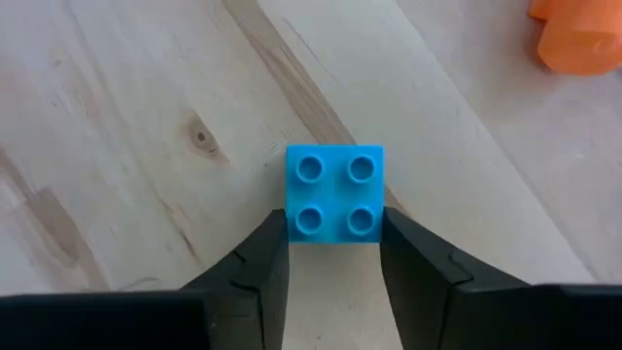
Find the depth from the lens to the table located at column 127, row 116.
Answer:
0.12 meters.
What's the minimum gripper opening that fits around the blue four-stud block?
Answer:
Around 0.03 meters, I'd say.
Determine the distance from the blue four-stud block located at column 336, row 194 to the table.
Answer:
My estimate is 0.09 meters.
